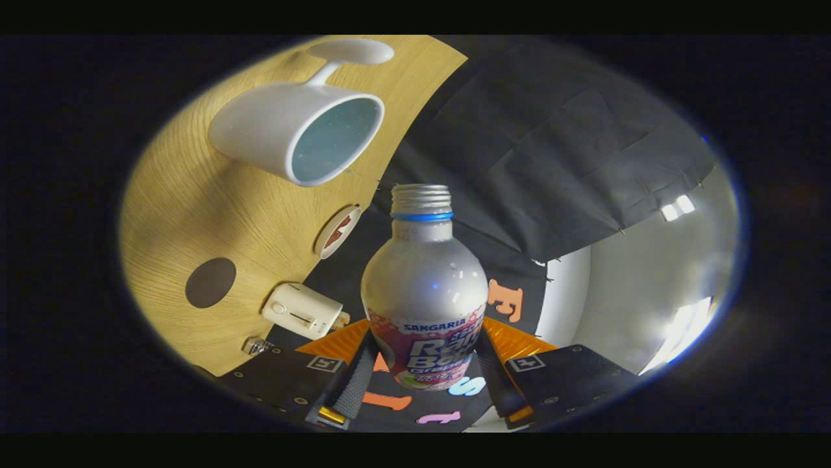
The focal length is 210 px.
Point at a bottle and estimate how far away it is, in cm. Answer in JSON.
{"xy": [422, 281], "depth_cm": 8.5}
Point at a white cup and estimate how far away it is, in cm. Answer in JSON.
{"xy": [293, 127], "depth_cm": 7.4}
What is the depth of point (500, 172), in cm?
73.2
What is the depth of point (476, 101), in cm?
52.2
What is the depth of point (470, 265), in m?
0.096
